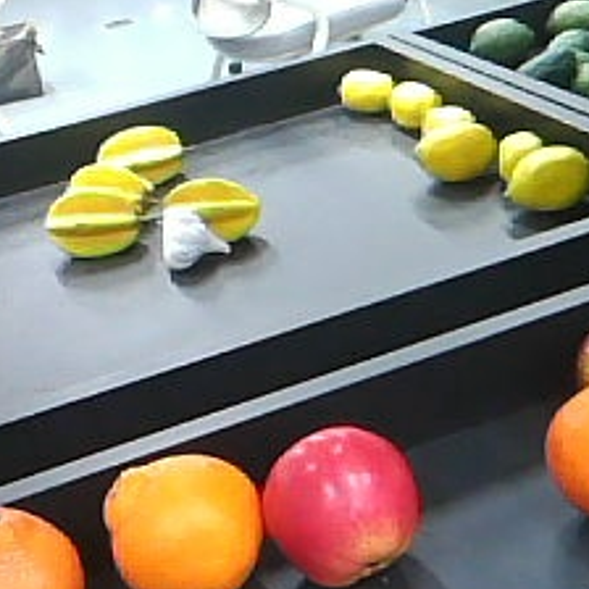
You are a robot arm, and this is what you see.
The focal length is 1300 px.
**Question:** Turned a quarter turn clockwise, would the bright pink-red apple sit above the orange located at x=9, y=582 in the picture?
**Answer:** no

**Question:** If the bright pink-red apple were stacked directly on top of the orange located at x=9, y=582, which way would the bright pink-red apple have to shift sideways in the image: left or right?
**Answer:** left

